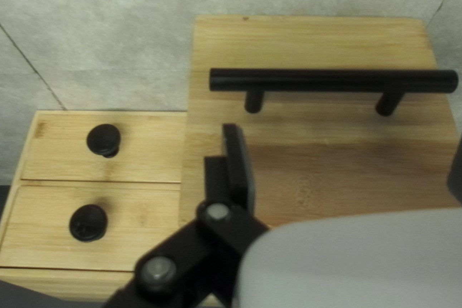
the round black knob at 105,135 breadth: 3.0 cm
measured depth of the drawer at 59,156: 36.8 cm
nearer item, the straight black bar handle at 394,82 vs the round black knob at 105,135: The straight black bar handle
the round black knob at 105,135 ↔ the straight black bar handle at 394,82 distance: 24.6 cm
